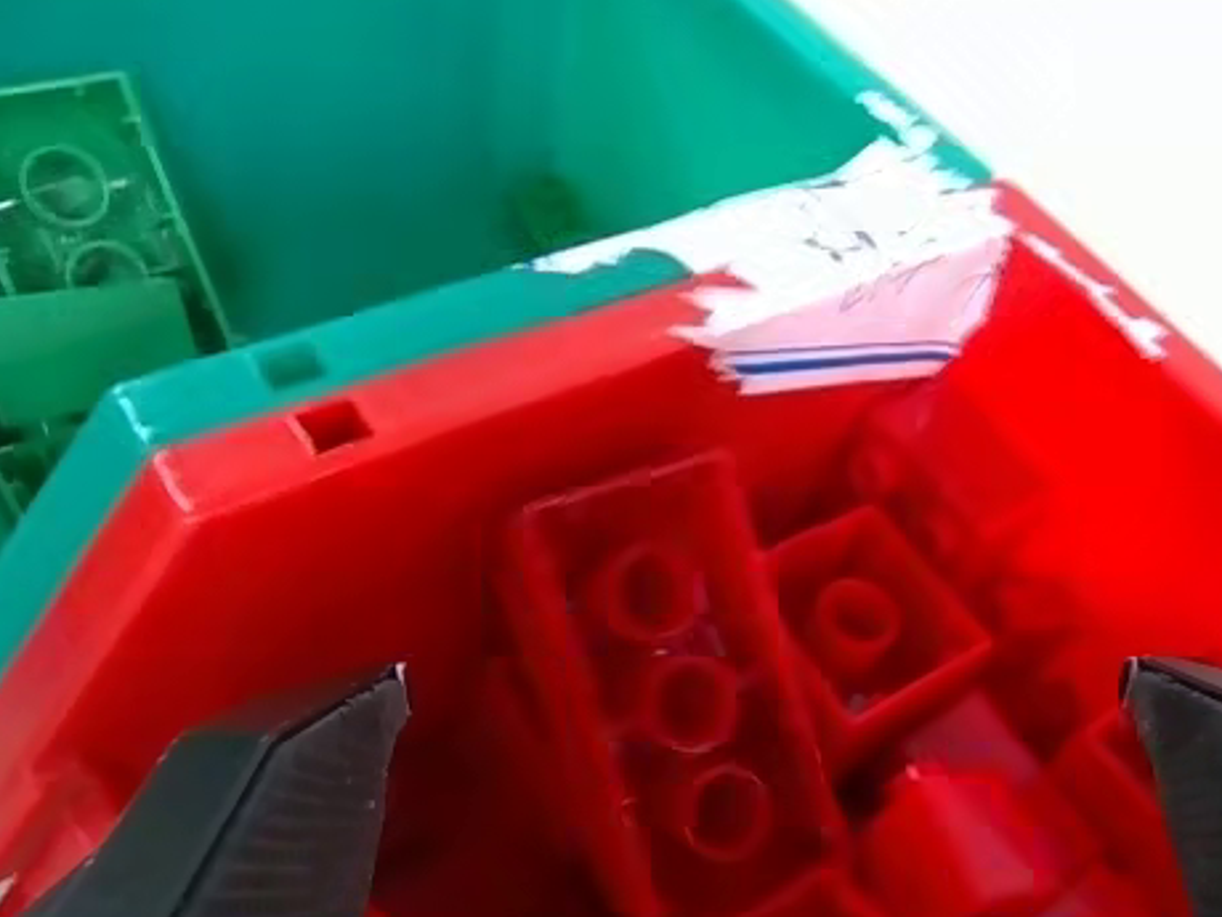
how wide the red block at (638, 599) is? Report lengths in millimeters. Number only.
33

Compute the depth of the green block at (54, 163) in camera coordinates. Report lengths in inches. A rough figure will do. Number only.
7

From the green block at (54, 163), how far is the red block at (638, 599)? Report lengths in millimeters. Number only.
123

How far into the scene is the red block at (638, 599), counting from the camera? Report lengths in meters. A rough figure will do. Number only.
0.14

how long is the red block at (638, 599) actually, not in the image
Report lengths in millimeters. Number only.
60

